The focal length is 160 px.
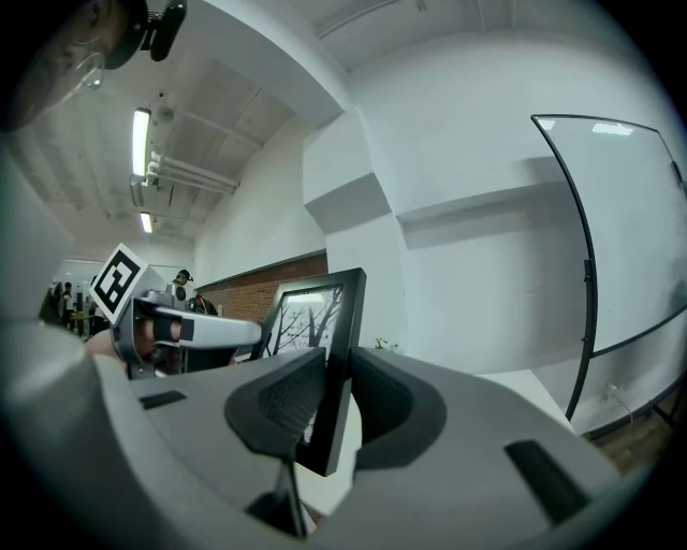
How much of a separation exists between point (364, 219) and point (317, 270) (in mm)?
586

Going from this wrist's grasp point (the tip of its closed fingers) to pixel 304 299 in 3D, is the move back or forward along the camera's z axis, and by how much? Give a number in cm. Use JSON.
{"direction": "forward", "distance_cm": 4.6}

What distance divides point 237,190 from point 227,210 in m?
0.43

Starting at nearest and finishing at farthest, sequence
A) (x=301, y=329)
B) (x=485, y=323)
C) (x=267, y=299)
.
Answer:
1. (x=301, y=329)
2. (x=485, y=323)
3. (x=267, y=299)

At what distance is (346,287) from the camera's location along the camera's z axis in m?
0.14

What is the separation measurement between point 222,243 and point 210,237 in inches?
37.61

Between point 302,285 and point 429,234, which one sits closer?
point 302,285

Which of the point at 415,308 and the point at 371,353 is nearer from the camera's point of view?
the point at 371,353

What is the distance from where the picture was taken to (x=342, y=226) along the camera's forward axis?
84.6 cm

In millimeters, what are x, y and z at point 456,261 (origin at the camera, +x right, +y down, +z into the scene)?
(559, -50, 691)

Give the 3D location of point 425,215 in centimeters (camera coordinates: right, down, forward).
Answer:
(41.5, -28.0, 72.8)

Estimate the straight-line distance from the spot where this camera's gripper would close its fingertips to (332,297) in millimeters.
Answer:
47

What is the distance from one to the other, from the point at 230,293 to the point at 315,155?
7.837 ft

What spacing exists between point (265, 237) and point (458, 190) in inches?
58.35

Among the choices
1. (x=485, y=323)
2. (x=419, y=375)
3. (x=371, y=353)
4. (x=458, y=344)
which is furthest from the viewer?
(x=458, y=344)

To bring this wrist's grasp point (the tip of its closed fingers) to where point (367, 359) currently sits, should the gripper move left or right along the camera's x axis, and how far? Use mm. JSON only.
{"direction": "right", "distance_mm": 23}

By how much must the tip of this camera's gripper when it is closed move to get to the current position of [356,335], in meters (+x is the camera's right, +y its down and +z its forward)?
(0.019, -0.003, 0.016)

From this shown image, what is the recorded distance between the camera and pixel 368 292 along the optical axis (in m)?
0.75

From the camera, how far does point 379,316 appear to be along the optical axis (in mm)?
717

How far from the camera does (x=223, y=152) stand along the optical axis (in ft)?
5.31

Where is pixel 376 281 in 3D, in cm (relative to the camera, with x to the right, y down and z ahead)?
(15.8, 4.7, 73.5)

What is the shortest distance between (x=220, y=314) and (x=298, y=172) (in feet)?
9.26

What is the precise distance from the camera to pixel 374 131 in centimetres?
73.0

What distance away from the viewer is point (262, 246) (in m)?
1.44

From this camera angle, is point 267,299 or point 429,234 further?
point 267,299

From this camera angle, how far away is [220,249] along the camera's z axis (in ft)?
7.33

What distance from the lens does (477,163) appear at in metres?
0.51
